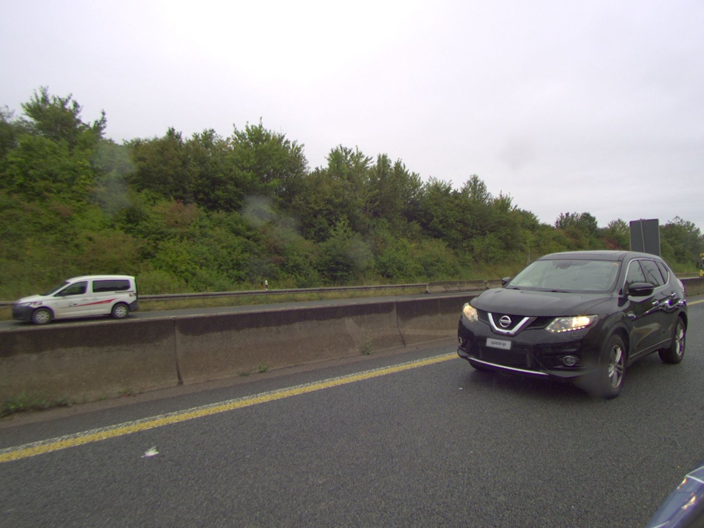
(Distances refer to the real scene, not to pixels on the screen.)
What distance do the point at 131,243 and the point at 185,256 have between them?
317 centimetres

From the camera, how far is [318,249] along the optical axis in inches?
1424

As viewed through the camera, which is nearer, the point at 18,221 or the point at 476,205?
the point at 18,221

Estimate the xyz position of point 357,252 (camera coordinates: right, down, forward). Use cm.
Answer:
(50, -89, 3618)

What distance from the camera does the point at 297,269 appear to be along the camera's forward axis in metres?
32.9

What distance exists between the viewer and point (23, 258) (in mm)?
23416

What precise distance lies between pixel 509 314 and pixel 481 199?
179ft

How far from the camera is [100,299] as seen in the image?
18.1m

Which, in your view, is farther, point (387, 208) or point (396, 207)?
point (387, 208)

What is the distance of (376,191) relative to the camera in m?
43.5

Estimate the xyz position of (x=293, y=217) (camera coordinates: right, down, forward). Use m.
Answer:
(-5.28, -4.05, 39.57)

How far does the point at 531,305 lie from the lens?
5.09 meters

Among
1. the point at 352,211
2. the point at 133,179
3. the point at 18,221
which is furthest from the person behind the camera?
the point at 352,211

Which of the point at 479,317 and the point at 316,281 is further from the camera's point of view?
the point at 316,281

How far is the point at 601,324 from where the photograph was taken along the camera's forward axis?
458 centimetres

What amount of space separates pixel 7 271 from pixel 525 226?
6619 centimetres

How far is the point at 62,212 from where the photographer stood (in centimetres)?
2684

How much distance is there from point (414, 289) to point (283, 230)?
11974 millimetres

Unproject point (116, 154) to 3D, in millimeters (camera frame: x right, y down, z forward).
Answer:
(-16625, -7446, 30685)

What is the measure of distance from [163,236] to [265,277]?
283 inches

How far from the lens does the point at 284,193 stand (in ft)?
139

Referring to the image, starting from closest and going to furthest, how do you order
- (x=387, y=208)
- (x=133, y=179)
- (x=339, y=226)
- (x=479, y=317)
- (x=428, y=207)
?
(x=479, y=317) → (x=133, y=179) → (x=339, y=226) → (x=428, y=207) → (x=387, y=208)

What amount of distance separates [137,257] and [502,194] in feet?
165
